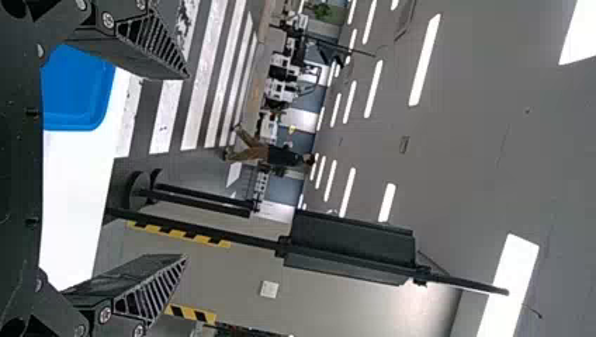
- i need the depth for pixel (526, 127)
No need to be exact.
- about 219 cm
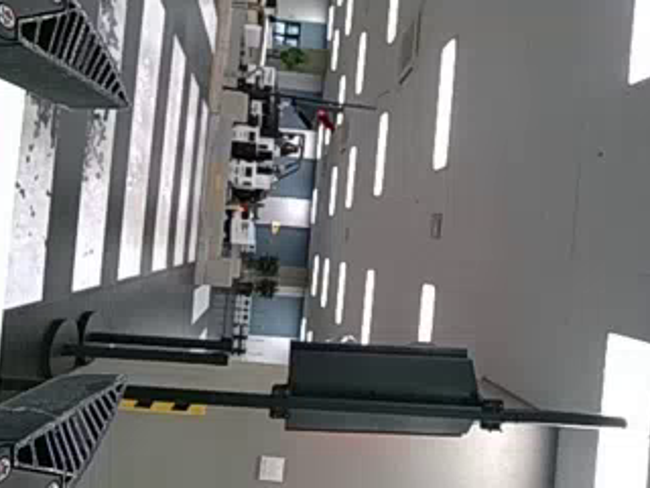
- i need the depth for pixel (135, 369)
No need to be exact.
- about 248 cm
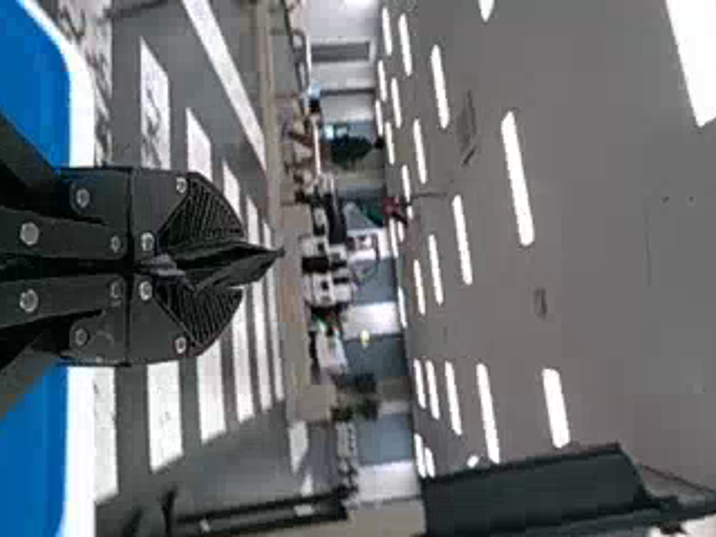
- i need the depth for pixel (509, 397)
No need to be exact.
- about 545 cm
